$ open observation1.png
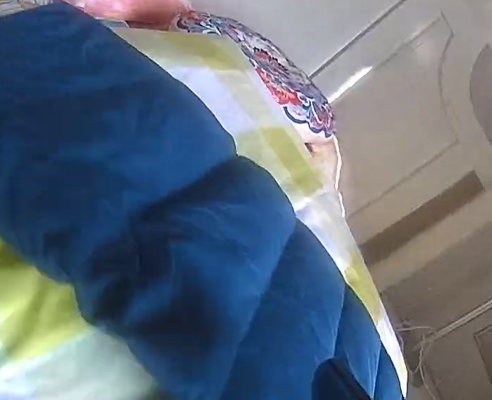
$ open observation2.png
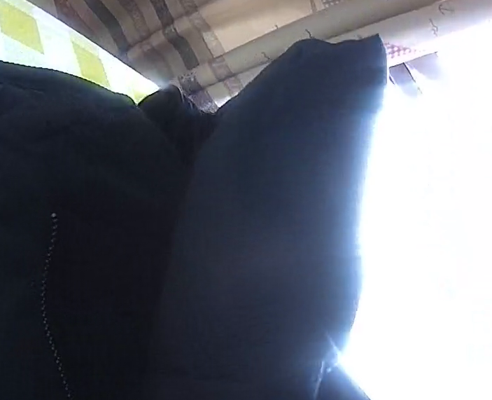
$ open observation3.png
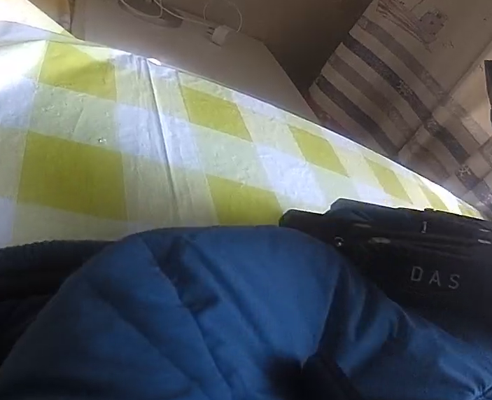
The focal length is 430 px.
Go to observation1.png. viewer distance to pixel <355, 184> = 102.8 cm
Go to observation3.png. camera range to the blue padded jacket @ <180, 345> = 9.2 cm
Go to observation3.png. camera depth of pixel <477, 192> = 67.3 cm
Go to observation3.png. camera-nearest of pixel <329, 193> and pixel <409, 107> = Pixel <329, 193>
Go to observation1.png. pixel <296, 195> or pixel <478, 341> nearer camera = Pixel <296, 195>
